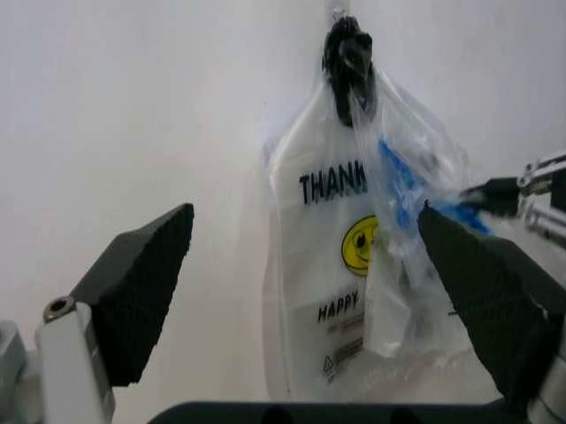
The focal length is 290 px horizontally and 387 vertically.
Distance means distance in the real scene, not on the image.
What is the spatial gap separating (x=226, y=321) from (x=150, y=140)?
0.23 m

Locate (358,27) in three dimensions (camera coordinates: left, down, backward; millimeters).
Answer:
(-115, -208, -427)

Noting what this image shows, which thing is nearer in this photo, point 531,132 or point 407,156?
point 407,156

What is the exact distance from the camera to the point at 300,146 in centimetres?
38.1

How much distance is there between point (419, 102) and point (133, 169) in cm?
46.1

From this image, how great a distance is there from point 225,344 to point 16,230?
0.30 metres

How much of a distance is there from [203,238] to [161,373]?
0.549ft

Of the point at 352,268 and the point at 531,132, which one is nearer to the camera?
the point at 352,268

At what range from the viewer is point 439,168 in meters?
0.42

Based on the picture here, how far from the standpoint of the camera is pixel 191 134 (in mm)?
407

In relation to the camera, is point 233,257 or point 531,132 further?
point 531,132

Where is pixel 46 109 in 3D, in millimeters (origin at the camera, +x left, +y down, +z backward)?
(301, -99, -362)

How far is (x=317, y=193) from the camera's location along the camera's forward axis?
0.40m

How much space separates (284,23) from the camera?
423 mm

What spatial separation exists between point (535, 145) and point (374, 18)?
0.39 metres

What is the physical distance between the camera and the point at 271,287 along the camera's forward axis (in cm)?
37.0

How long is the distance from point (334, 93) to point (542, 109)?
1.489 feet

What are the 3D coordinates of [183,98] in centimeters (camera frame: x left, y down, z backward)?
(13.8, -12.0, -40.0)

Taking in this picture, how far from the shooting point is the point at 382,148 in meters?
0.44

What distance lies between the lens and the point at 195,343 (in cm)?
43.7

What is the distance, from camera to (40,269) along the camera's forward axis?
379 mm
